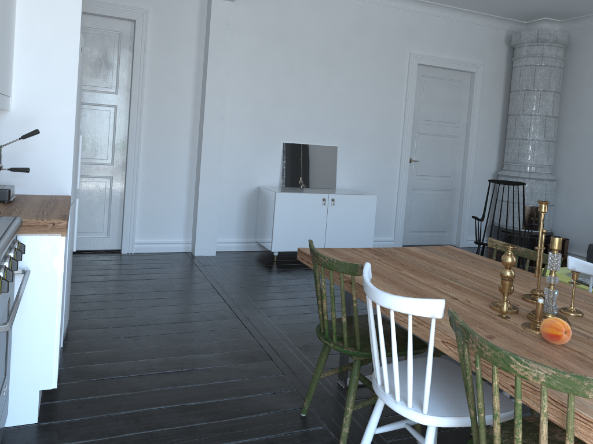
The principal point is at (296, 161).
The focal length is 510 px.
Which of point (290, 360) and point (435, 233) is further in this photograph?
point (435, 233)

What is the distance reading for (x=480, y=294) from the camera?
82.9 inches

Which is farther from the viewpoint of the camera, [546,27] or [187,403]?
[546,27]

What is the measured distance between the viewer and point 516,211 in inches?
258

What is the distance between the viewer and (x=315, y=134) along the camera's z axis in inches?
234

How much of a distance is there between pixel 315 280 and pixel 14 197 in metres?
1.58

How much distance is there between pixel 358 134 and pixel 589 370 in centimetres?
483

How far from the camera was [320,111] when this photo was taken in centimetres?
594

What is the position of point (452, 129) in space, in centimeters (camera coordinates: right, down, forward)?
(207, -42, 677)

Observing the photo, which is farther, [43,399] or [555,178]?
[555,178]

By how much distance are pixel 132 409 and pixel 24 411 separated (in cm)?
45

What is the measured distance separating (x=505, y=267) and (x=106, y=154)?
421 cm

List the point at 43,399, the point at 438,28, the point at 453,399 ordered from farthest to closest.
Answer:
the point at 438,28 → the point at 43,399 → the point at 453,399

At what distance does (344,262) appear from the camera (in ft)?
6.71

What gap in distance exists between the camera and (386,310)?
192 cm

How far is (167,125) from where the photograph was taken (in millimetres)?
5277

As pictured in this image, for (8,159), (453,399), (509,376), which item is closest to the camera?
(509,376)

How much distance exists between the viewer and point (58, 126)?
284 cm

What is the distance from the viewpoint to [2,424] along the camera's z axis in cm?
196

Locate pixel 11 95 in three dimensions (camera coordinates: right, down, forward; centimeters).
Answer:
(-152, -35, 272)

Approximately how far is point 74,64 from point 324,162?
3.54 meters

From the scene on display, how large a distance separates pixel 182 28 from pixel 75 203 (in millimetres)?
2492

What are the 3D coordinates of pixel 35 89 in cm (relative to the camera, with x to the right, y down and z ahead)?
(-142, -39, 278)
